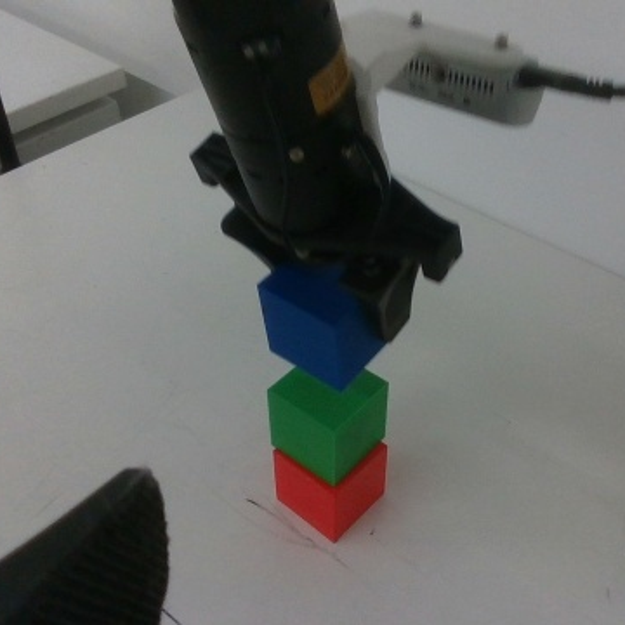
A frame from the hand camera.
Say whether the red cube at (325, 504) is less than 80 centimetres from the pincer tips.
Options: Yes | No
Yes
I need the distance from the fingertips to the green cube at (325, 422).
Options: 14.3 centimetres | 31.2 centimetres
31.2 centimetres
